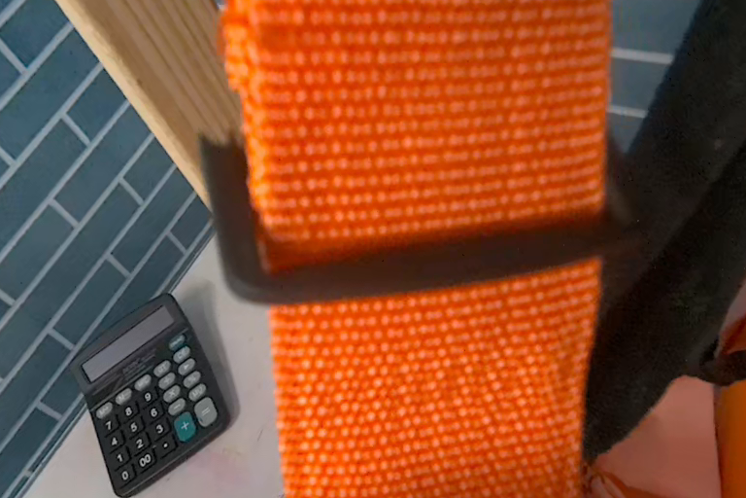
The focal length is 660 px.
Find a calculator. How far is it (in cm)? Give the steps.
Position in the image: (143, 367)
Edge pixels: (92, 424), (208, 363)
Size in pixels = √((208 - 92)² + (424 - 363)²) = 131 px
True size ≈ 11.8 cm
Depth = focal length × true size / size in pixels = 660 × 11.8 / 131 = 59.5 cm
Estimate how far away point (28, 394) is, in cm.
65.1
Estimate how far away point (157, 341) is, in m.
0.600
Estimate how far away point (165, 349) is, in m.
0.594
